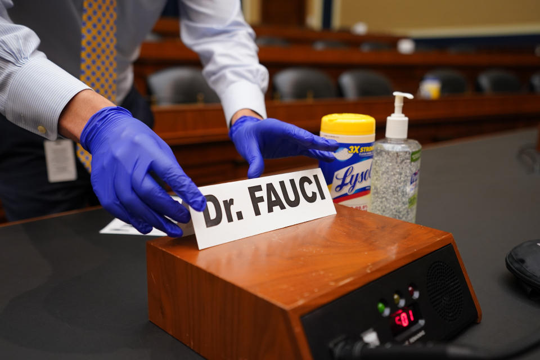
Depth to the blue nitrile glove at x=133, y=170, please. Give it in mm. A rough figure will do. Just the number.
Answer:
938
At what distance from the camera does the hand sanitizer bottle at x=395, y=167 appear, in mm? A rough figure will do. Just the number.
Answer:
1089
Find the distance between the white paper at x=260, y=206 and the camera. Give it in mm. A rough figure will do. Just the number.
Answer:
939
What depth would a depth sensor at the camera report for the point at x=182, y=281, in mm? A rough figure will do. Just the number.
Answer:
851
